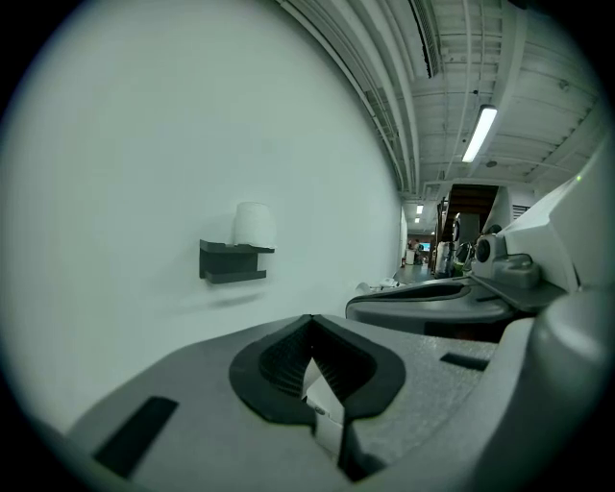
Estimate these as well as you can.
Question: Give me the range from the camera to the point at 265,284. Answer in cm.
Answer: 48.0

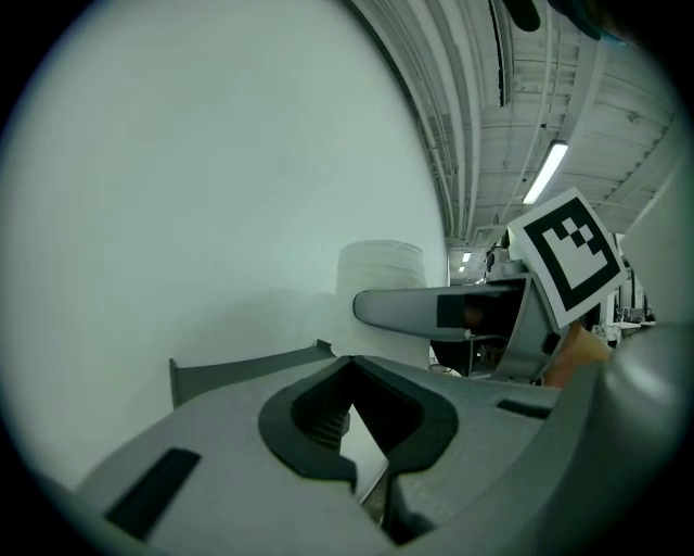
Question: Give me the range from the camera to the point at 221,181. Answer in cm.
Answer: 11.7

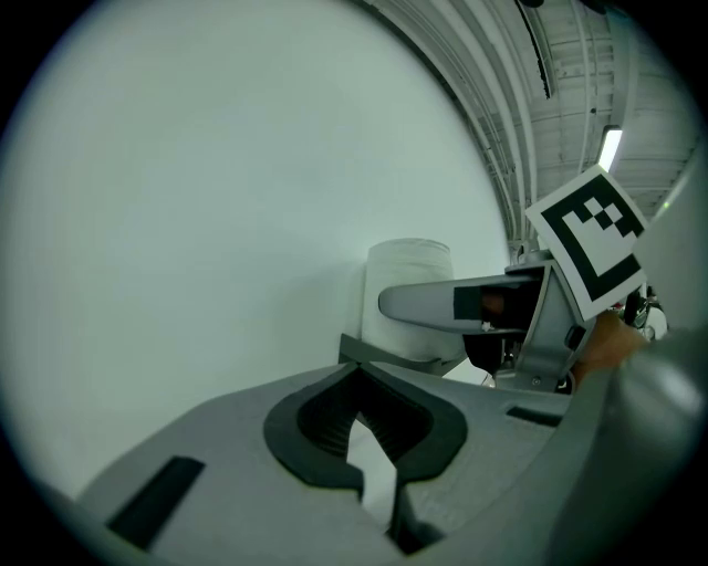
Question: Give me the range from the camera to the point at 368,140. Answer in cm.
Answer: 21.3

